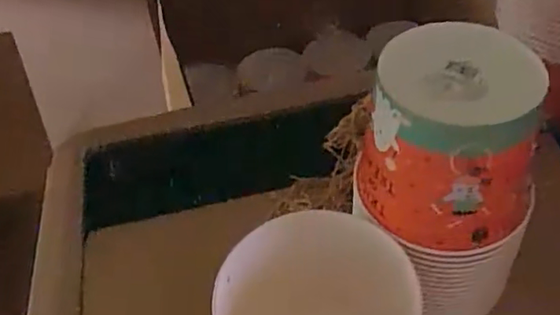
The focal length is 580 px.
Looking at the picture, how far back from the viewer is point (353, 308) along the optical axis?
0.54 metres

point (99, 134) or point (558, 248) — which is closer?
point (558, 248)

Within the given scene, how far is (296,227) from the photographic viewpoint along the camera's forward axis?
0.53 metres

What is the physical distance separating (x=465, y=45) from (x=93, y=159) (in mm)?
555

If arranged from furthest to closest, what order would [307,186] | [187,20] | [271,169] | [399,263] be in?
[187,20] > [271,169] > [307,186] > [399,263]

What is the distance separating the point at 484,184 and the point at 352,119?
31.7 cm

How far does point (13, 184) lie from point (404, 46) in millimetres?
1244

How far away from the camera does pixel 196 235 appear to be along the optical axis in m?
0.77

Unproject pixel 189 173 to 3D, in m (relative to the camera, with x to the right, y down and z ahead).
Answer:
(-0.125, 0.023, 0.822)

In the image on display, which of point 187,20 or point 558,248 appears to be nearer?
point 558,248

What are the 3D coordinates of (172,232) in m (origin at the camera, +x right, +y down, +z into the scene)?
(-0.140, 0.099, 0.779)

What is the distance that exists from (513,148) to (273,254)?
23.5 centimetres

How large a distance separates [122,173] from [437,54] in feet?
1.69

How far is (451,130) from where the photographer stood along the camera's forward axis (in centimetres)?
41.0

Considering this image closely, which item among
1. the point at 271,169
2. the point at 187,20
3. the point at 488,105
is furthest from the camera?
the point at 187,20

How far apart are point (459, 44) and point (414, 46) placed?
0.04 m

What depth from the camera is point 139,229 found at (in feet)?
2.59

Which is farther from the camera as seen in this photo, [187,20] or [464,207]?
[187,20]

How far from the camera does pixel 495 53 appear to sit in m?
0.45

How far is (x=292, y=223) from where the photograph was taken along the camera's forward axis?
52.8cm

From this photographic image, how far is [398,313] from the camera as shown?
0.52 m

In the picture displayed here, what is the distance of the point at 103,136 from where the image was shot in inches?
32.45

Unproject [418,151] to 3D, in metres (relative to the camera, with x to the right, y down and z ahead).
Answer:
(0.103, -0.005, 0.429)
